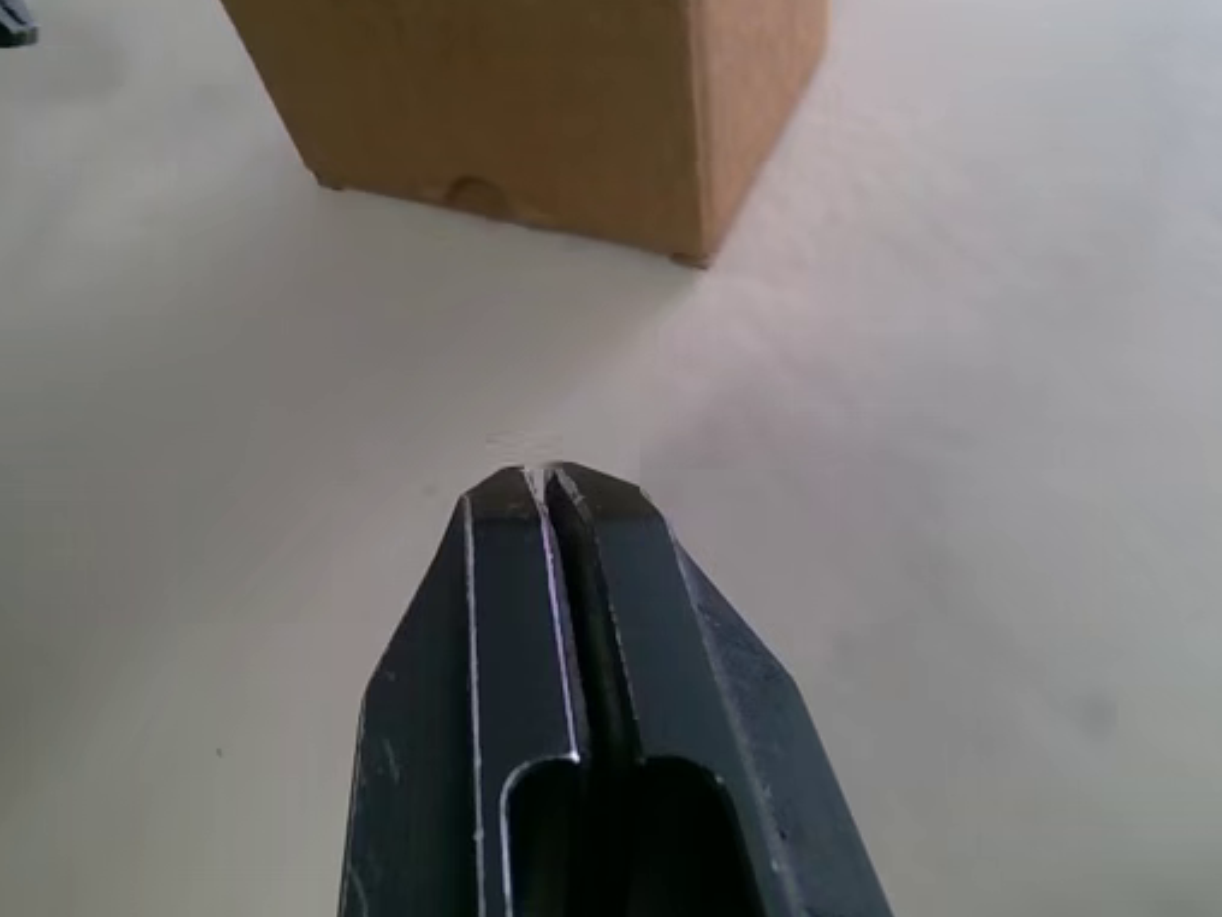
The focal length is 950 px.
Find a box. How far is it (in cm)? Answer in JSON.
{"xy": [542, 39], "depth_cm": 15.3}
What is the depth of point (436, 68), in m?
0.171
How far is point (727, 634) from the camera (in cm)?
6.9
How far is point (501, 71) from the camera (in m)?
0.164
